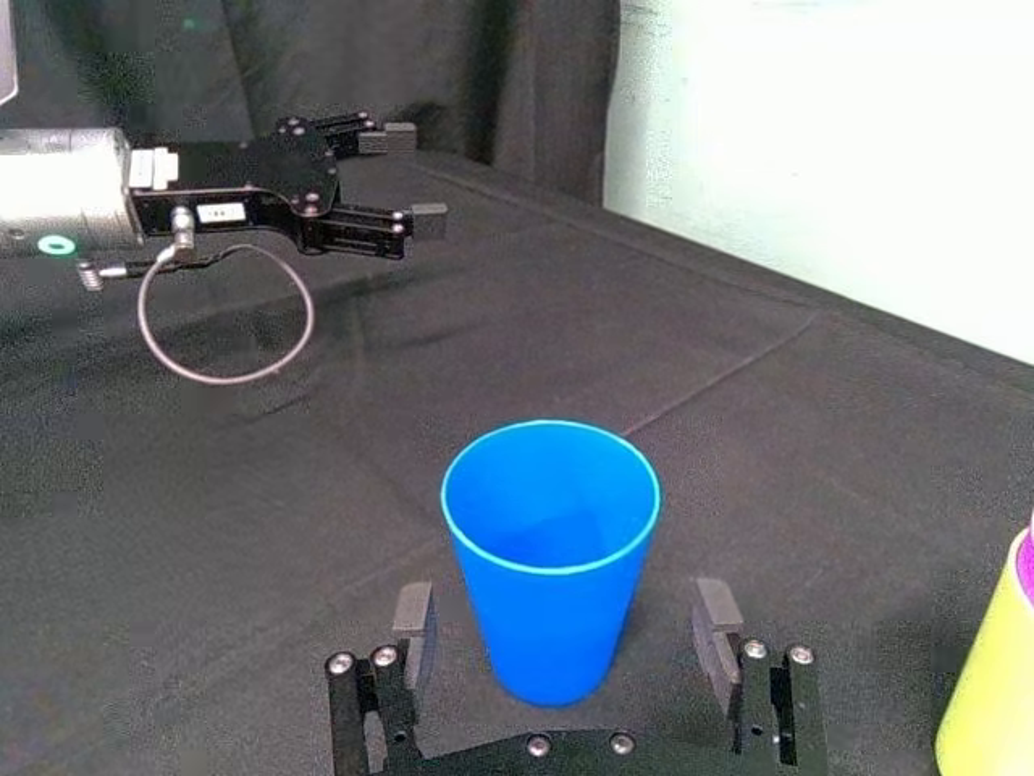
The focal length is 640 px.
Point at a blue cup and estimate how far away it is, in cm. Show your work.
Location: (551, 501)
Edges: (527, 422), (605, 672)
Size in pixels = √((605 − 527)² + (672 − 422)²) = 262 px
True size ≈ 8.8 cm
Depth = focal length × true size ÷ size in pixels = 640 × 8.8 ÷ 262 = 21.5 cm
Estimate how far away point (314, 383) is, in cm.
38.2
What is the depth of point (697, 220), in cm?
86.7
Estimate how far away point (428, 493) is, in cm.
30.3
